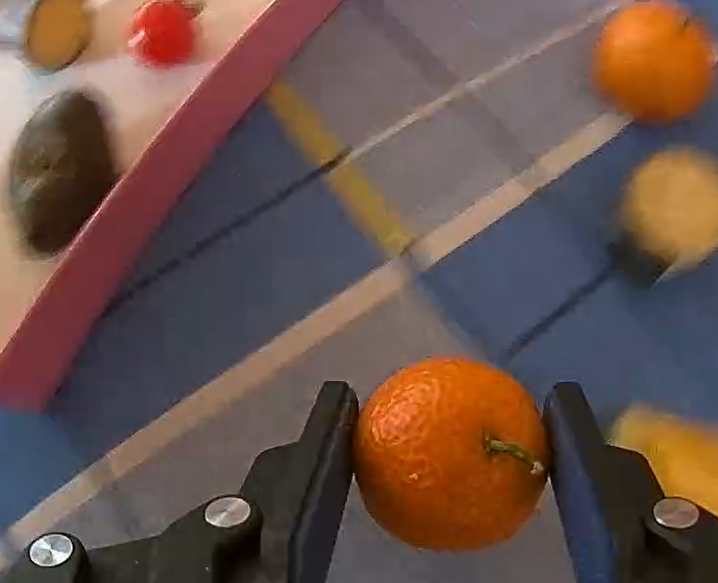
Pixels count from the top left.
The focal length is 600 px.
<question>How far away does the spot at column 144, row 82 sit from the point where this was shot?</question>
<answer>Maybe 203 millimetres.</answer>
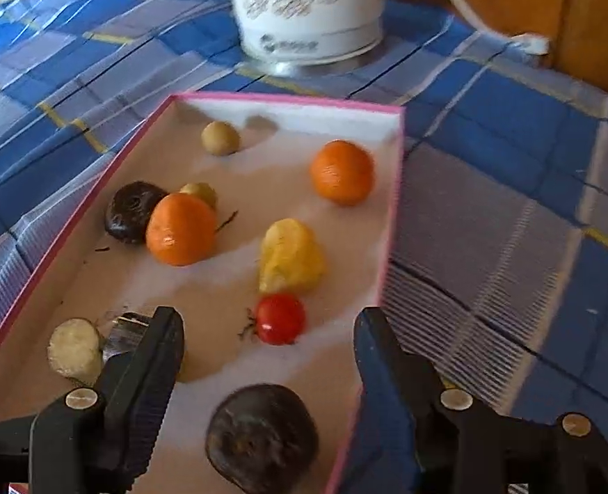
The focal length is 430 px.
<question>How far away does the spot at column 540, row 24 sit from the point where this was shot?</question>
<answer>Maybe 377 millimetres.</answer>
